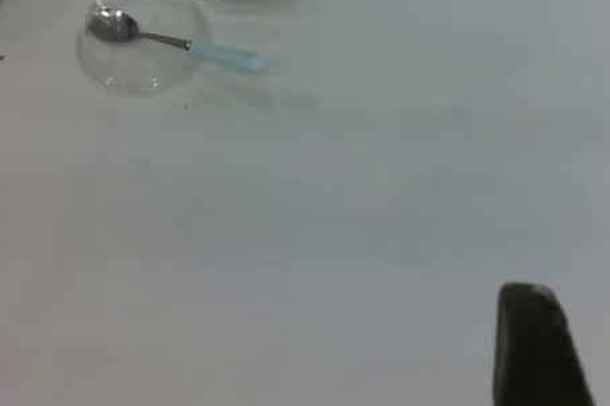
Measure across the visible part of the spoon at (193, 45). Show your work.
Physical span ≈ 12.5 cm
Edge pixels: (91, 20), (265, 64)
Apparent span = √((265 - 91)² + (64 - 20)²) = 179 px
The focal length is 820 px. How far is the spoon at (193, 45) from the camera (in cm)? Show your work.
Depth = focal length × physical span / apparent span = 820 × 12.5 / 179 = 57.3 cm
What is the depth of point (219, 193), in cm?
51.0
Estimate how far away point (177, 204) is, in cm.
50.5
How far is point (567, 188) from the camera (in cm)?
51.9
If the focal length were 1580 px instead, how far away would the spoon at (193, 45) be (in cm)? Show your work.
Depth = focal length × physical span / apparent span = 1580 × 12.5 / 179 = 110.3 cm
